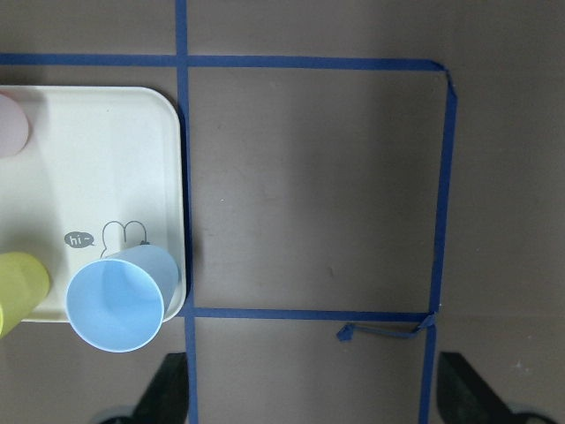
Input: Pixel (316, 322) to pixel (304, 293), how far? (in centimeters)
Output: 3.3 cm.
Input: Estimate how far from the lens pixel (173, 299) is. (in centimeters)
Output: 40.0 cm.
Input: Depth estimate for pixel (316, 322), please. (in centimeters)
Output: 40.5 cm.
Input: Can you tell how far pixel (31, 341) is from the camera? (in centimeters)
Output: 41.2 cm.
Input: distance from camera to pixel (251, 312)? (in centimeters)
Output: 40.4 cm.
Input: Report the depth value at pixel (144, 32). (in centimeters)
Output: 35.9 cm.
